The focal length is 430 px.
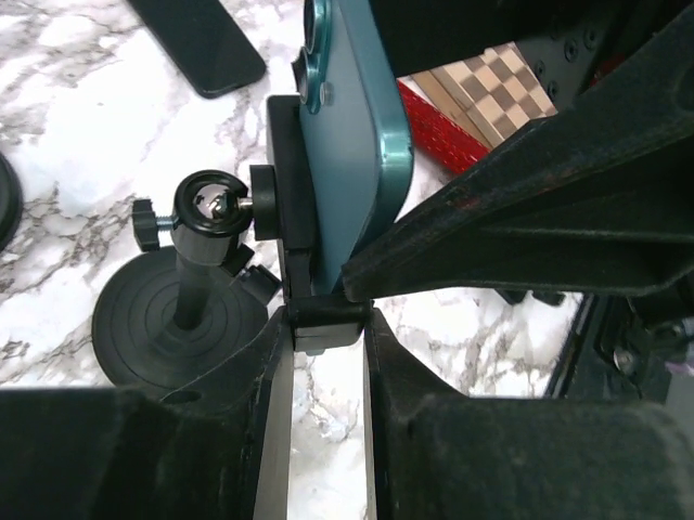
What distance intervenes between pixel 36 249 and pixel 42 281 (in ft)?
0.071

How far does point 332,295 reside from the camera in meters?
0.125

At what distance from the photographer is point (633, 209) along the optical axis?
3.54 inches

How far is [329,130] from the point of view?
4.39 inches

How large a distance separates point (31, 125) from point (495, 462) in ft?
1.211

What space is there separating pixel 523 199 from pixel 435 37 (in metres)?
0.086

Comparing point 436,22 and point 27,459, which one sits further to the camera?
point 436,22

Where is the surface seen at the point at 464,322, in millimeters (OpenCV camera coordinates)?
(107, 53, 397)

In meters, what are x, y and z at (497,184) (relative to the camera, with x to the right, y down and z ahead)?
(0.028, -0.015, 0.080)

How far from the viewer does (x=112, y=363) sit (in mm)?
260

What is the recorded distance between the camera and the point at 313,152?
13.1 cm

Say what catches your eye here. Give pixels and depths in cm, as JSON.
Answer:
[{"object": "teal phone", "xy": [352, 130], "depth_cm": 9.3}, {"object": "marble table", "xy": [65, 163], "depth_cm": 29.5}, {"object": "phone stand", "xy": [193, 255], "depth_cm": 15.1}]

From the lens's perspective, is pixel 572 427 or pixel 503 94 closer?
pixel 572 427

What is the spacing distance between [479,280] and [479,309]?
0.318 m

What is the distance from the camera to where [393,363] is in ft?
0.310

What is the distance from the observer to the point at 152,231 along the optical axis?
138mm

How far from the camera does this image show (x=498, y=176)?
80 mm

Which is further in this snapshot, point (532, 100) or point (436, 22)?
point (532, 100)
